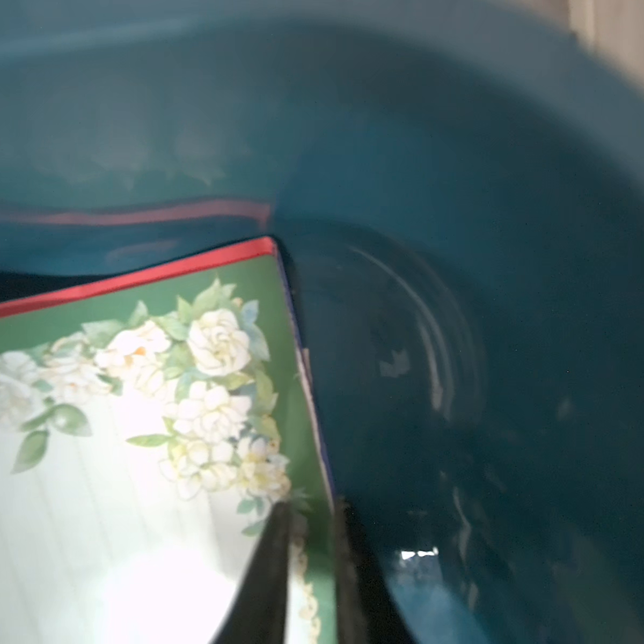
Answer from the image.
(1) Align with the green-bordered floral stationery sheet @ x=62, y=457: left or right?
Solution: left
